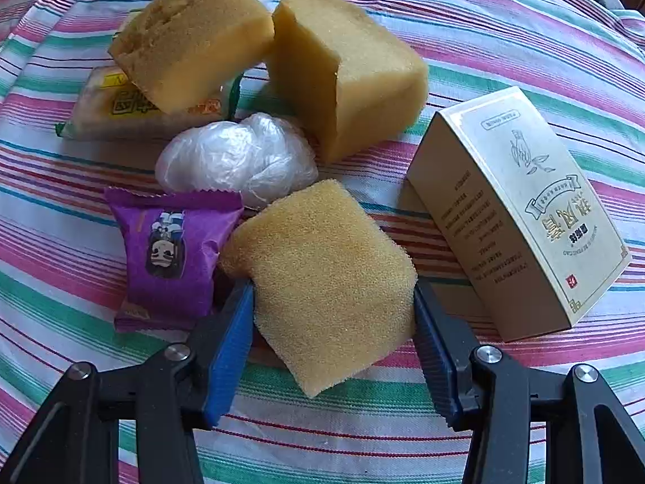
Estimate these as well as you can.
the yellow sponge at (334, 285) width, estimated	5.5 centimeters
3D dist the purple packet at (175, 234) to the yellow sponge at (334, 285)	5.8 centimeters
